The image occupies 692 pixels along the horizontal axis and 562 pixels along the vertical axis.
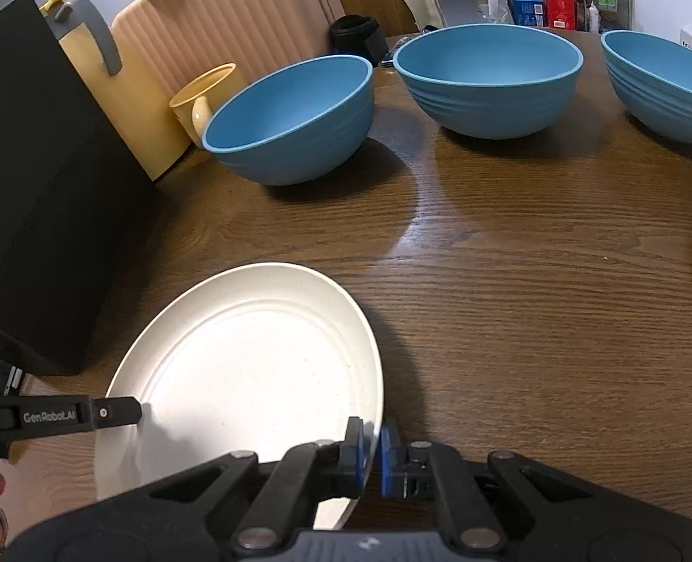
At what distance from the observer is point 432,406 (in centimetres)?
17.5

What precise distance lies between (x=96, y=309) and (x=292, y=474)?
348 mm

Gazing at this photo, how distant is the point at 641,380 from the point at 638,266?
73mm

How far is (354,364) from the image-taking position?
0.17 metres

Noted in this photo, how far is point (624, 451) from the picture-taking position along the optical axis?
5.01 inches

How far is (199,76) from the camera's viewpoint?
1.524 feet

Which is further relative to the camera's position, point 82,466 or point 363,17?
point 363,17

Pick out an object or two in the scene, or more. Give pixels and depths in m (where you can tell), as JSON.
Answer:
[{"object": "large black box", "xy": [28, 199]}, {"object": "cream-white plate", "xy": [247, 367], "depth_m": 0.195}, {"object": "brown wooden table", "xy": [522, 301], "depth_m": 0.190}, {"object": "cream jug", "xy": [98, 87], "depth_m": 0.318}]

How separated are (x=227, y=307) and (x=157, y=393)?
0.230 feet

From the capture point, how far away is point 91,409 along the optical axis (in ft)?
0.54

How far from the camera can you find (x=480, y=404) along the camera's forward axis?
0.17 m

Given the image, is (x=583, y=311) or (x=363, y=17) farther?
(x=363, y=17)

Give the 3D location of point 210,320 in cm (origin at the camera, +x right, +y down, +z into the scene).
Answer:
(-8.3, 2.2, 22.1)

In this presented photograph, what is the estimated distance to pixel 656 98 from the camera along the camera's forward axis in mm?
186

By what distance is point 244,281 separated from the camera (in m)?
0.22

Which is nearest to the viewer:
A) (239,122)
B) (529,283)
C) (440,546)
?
(440,546)

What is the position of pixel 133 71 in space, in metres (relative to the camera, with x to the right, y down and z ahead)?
(-0.257, -0.262, 0.353)

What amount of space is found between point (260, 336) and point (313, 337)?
33 millimetres
